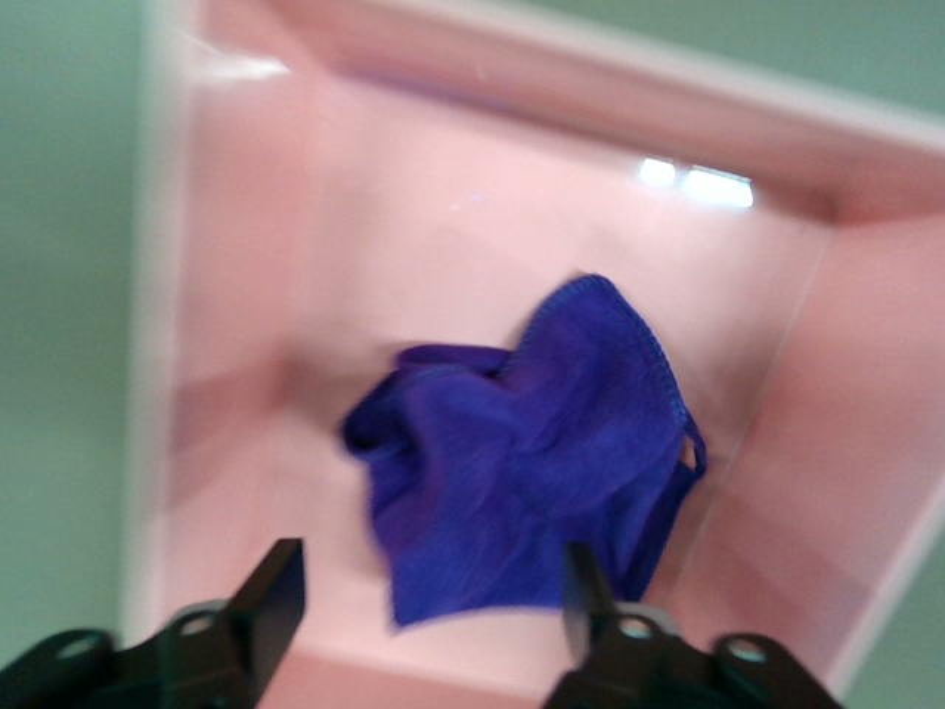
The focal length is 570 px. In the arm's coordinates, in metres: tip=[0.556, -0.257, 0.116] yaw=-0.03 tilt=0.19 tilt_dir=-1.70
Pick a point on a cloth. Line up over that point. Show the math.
Cloth: pixel (504, 457)
Going straight down, the gripper lands at: (450, 454)
Error right in the image ≈ 0.022 m
Error up in the image ≈ -0.009 m
Image right, in the arm's axes = (cos(yaw), sin(yaw)) = (cos(-0.03), sin(-0.03)) = (1.000, -0.030)
Image up, in the arm's axes = (-sin(yaw), cos(yaw)) = (0.030, 1.000)
Move = error right · image right + error up · image up = 0.022 · (1.000, -0.030) + (-0.009) · (0.030, 1.000) = (0.022, -0.010) m
Goal = tip + move = (0.556, -0.257) + (0.022, -0.010) = (0.578, -0.267) m
Distance to move = √(0.022² + (-0.010)²) = 0.024 m
Lined up before moving (within 0.02 m)? 0.024 ≥ 0.02, so no
